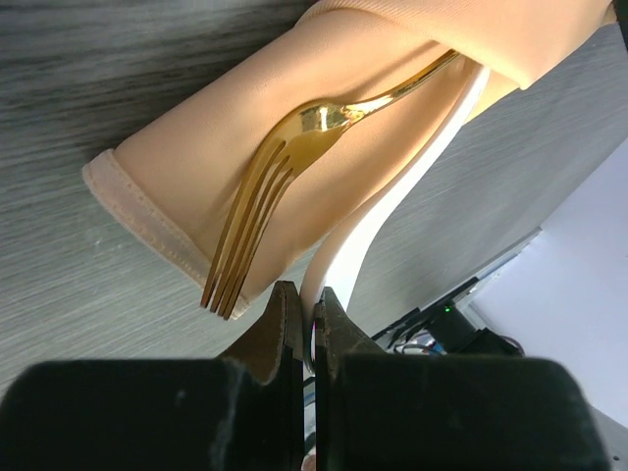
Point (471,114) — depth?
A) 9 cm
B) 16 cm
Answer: B
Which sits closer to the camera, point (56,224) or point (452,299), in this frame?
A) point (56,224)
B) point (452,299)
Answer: A
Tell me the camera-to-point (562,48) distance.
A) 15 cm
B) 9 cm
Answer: A
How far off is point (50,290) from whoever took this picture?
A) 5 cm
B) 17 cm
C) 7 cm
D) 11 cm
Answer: D
